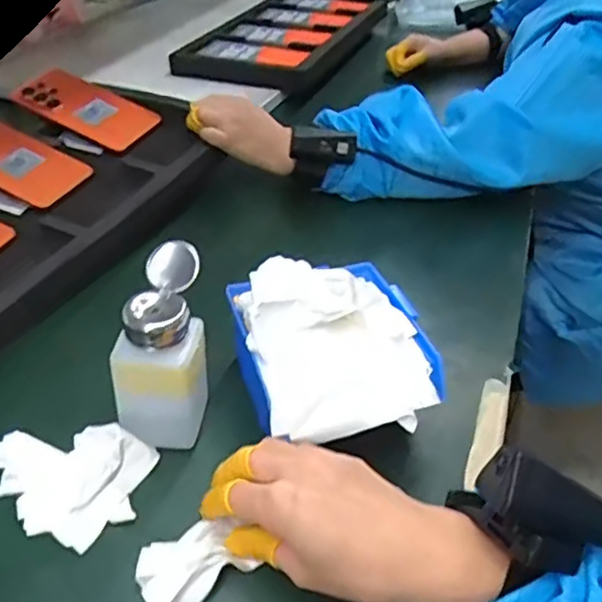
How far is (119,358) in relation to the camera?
1.270 feet

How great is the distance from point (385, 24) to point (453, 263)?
28.57 inches

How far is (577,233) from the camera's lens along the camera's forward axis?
901 mm

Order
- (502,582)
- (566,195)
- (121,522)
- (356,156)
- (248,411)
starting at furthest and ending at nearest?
(566,195) > (356,156) > (248,411) > (121,522) > (502,582)

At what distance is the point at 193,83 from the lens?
890mm

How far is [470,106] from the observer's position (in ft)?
2.22

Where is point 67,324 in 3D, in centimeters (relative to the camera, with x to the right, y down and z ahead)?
(-18.1, 1.9, 49.1)

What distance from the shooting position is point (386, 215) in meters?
0.69

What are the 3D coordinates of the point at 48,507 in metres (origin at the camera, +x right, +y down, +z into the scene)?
(-0.154, 0.126, 0.383)

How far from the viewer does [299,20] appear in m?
1.05

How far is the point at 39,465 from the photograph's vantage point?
0.41 meters

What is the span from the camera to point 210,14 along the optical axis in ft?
3.84

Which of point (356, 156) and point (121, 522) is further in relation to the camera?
point (356, 156)

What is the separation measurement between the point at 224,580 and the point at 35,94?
1.917 feet

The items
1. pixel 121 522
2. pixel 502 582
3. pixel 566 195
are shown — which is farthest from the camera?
pixel 566 195

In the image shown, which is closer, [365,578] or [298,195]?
[365,578]

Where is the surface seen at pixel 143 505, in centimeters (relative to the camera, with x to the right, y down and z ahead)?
(-9.9, 12.8, 39.4)

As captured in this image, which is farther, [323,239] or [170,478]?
[323,239]

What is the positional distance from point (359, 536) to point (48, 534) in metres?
0.19

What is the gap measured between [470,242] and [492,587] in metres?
0.42

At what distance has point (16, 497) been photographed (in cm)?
39.0

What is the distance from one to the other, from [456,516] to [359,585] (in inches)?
2.48

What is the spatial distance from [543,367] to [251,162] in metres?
0.64
